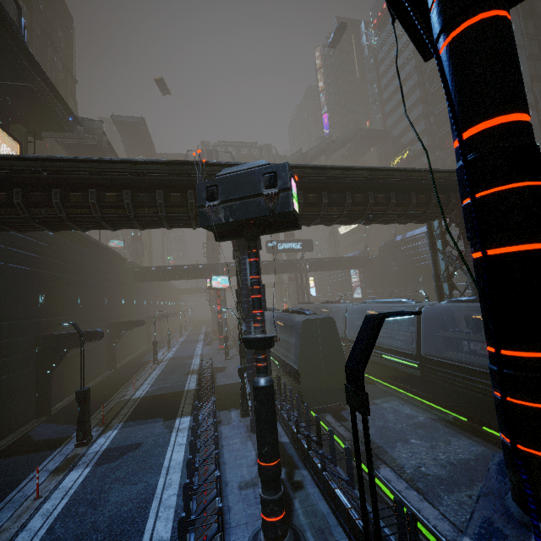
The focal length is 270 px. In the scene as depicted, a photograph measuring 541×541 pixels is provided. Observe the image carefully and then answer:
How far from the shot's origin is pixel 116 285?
3256cm

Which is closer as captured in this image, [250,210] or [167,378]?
[250,210]

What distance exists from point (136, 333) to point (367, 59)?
253 feet

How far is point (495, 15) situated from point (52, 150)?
52108 millimetres

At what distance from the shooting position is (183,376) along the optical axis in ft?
76.4

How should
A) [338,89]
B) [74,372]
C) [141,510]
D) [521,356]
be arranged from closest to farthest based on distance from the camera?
[521,356], [141,510], [74,372], [338,89]

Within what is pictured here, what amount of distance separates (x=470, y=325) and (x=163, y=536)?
15385mm

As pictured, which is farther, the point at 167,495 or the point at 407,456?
the point at 407,456

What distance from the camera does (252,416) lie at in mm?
12398

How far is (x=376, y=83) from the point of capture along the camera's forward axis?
61.2 metres

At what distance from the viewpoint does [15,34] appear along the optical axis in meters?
17.2

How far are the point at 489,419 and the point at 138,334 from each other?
4129 cm

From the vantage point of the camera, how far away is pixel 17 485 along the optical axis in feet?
32.3

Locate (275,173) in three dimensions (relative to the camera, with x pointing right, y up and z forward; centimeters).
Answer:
(12, 242, 676)

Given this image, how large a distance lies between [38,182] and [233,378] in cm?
1728

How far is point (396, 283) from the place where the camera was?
139 feet

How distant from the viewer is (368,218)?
51.6 feet

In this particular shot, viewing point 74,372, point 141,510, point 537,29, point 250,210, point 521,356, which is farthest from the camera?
point 537,29

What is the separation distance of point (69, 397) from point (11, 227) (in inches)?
550

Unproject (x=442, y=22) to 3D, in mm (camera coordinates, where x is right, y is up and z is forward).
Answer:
(779, 1124, 1226)

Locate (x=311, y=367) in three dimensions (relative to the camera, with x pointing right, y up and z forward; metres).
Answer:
(2.21, -5.21, 14.55)

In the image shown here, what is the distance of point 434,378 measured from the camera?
46.1 ft

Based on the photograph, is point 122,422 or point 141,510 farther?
point 122,422
